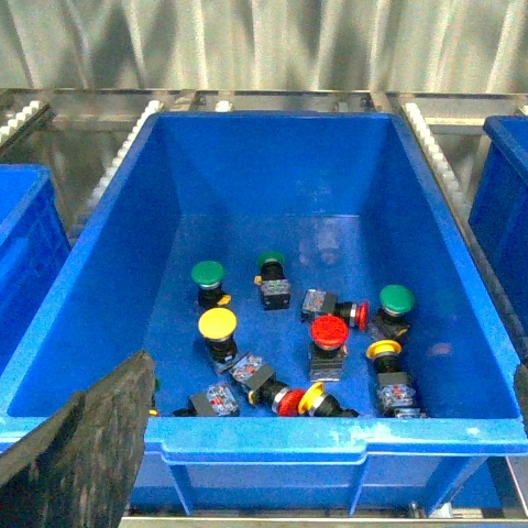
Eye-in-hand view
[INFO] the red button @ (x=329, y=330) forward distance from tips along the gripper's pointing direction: 29 centimetres.
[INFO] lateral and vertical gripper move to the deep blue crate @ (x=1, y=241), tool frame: Left: 27 centimetres; down: 11 centimetres.
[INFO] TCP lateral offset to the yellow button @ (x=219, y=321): Left: 8 centimetres.
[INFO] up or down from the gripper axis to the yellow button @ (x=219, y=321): Down.
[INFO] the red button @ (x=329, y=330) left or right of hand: Right.
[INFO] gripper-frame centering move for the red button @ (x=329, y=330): Right: 3 centimetres; down: 21 centimetres.
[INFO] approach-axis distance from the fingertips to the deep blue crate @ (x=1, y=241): 28 centimetres.
